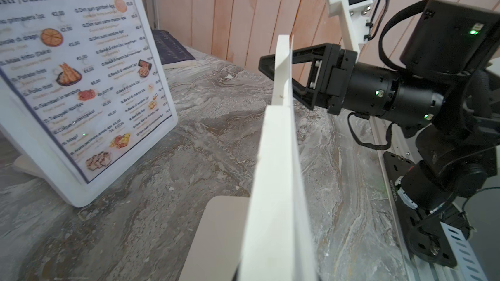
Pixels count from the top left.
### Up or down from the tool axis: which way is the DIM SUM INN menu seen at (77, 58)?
The gripper should go up.

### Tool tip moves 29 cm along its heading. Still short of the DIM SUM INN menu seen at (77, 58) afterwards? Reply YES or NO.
NO

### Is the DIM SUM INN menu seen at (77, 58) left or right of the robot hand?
From what I can see, left.

